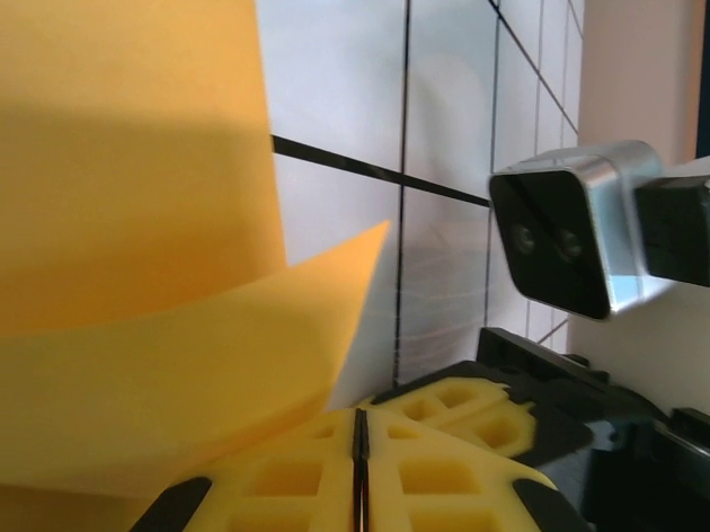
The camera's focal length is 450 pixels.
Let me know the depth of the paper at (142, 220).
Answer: 0.077m
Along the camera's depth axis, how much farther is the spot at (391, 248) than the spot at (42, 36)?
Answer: 0.088m
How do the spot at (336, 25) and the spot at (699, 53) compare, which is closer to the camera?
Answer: The spot at (336, 25)
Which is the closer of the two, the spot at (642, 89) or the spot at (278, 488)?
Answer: The spot at (278, 488)
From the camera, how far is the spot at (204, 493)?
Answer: 0.061m
